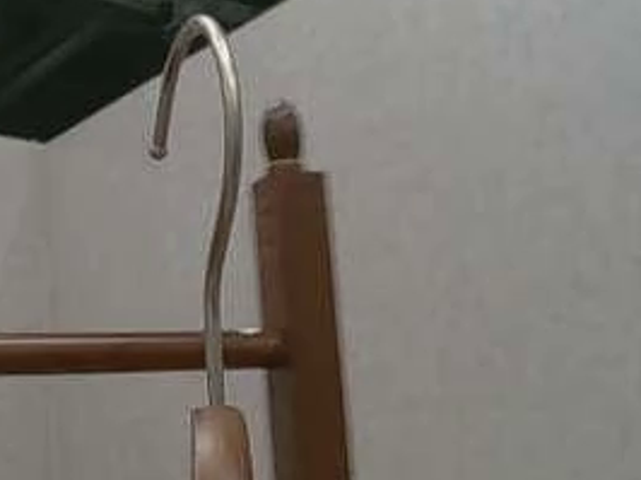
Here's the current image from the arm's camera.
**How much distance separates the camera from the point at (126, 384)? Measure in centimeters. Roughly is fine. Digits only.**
205

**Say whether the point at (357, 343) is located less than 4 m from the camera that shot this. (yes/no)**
yes

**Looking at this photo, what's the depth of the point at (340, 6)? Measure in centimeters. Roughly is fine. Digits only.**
175

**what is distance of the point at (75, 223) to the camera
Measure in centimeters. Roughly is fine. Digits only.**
235

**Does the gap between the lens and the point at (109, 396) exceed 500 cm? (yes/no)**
no

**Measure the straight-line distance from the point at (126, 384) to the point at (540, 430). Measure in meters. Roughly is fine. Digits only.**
1.01

